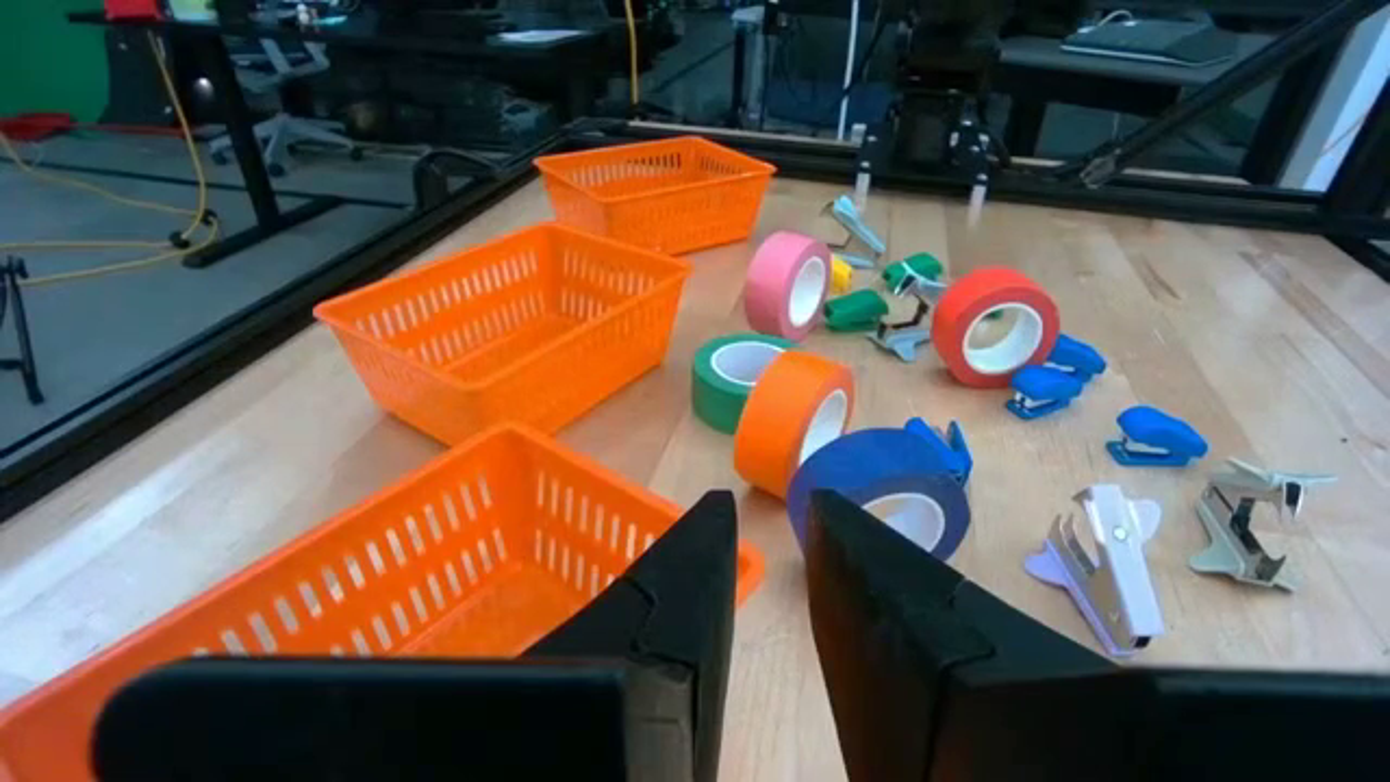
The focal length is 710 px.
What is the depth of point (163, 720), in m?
0.036
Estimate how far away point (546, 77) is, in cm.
208.8
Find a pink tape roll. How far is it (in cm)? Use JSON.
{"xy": [789, 270], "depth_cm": 38.9}
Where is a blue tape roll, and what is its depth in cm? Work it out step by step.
Location: (880, 465)
Opposite edges: (792, 484), (965, 498)
Size in the image = sqrt((965 - 792)^2 + (498 - 484)^2) = 174 px
Real size: about 5.9 cm
Distance = focal length * real size / size in the image = 710 * 5.9 / 174 = 24.1 cm
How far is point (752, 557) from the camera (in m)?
0.199
